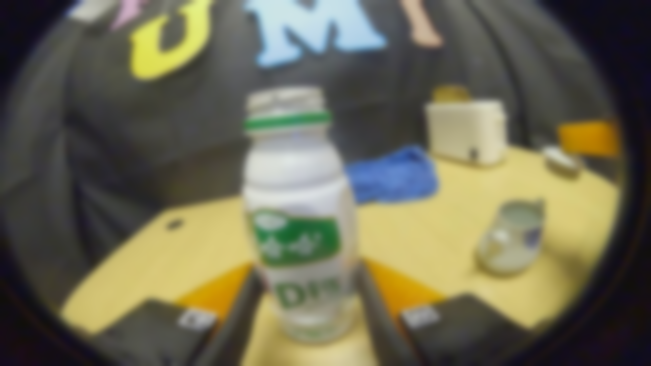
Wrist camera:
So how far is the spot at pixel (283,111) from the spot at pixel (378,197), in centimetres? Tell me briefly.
About 37.2cm apart.
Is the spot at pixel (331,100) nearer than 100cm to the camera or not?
yep
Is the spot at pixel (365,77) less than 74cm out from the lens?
yep
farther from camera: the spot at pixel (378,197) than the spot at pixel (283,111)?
yep
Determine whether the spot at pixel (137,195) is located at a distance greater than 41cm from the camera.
yep
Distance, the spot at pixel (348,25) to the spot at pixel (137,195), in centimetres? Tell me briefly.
Looks like 103.3cm.
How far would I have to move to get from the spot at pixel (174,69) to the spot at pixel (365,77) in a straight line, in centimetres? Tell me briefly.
Best guess: 61.4cm.
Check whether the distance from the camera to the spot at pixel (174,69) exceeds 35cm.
yep
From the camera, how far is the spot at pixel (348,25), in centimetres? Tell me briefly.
I'd estimate 48.0cm.
